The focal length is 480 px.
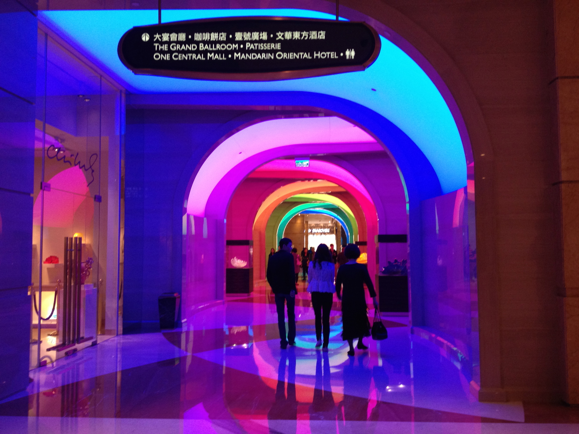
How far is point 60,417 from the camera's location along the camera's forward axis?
3.71 m

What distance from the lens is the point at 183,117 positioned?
9000 millimetres

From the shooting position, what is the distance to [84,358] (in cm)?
599

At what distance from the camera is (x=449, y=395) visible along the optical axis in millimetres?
4266

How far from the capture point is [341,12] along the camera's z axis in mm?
4402

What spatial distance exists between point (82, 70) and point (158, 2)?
2945 millimetres

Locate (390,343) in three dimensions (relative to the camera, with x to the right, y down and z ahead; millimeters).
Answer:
(1470, 1838, 6965)

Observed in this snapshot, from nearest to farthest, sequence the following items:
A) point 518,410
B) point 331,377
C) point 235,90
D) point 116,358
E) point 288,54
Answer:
1. point 288,54
2. point 518,410
3. point 331,377
4. point 116,358
5. point 235,90

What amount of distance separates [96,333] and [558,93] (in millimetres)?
6488

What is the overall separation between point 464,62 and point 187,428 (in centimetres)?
381

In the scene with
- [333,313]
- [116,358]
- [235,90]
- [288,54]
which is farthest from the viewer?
[333,313]

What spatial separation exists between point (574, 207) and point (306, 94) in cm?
527

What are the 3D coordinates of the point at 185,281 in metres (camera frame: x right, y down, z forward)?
(-1.94, 1.20, 8.93)

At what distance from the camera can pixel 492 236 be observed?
4.18 metres

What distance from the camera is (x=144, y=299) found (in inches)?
341

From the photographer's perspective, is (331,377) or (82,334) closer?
(331,377)

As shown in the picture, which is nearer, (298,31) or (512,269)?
(298,31)

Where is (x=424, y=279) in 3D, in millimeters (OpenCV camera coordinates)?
(2229, 1037, 7887)

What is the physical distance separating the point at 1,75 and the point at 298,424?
3939 mm

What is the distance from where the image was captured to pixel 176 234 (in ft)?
28.6

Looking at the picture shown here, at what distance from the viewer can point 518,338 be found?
413 cm

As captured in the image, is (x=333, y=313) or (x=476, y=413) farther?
(x=333, y=313)

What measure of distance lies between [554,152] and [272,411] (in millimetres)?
3201
